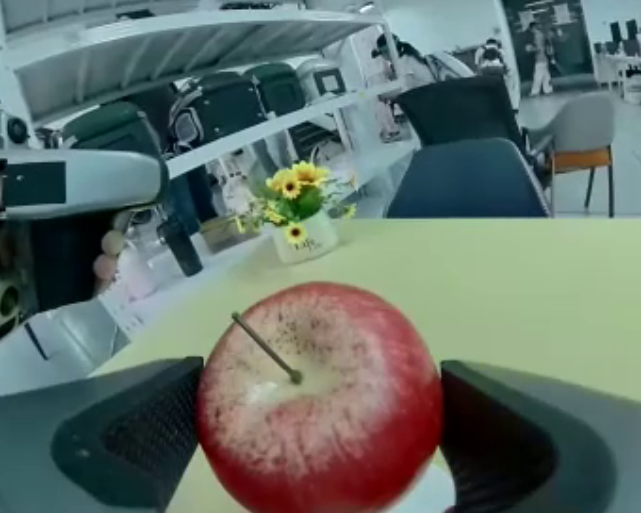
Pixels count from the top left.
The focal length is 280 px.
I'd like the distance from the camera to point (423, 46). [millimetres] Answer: 4228
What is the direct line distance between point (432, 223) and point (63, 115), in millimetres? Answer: 1432
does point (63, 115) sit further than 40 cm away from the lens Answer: yes
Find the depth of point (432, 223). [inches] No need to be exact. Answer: 20
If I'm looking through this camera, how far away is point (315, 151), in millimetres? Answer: 2385
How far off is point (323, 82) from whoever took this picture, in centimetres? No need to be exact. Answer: 133
